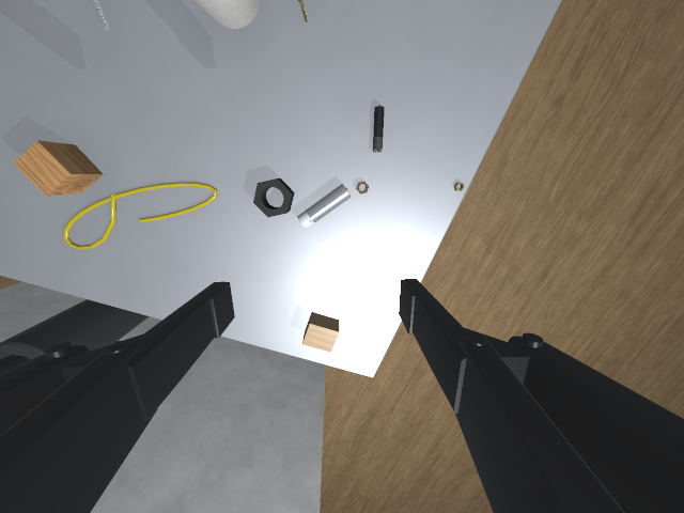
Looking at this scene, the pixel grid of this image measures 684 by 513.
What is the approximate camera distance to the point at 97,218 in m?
0.297

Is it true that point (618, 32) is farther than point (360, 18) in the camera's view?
Yes

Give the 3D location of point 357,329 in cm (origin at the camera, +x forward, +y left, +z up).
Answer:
(35.6, -2.2, -10.4)

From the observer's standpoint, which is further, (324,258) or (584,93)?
(584,93)

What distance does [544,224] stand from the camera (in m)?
1.092

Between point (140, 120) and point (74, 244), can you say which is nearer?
point (140, 120)

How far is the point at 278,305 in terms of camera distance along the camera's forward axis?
34.0 cm

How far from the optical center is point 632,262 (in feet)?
3.808

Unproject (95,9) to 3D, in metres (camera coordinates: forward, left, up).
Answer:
(0.237, 0.234, 0.235)

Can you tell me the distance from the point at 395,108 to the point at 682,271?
1822mm

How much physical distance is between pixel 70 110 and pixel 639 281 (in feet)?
6.454

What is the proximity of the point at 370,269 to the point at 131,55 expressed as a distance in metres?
0.339

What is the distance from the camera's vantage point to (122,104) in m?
0.262

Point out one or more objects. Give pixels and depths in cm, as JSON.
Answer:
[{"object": "bolt", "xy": [304, 10], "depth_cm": 23.9}, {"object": "block", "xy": [321, 332], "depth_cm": 32.2}, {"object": "nut", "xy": [263, 200], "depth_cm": 28.3}, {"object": "cube", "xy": [58, 168], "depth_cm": 24.5}, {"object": "battery", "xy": [324, 206], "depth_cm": 28.3}]

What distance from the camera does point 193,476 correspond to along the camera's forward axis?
1.406 ft

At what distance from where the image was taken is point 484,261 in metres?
1.136

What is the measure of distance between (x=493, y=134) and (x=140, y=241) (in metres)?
0.436

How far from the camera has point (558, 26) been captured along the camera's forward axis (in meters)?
0.872
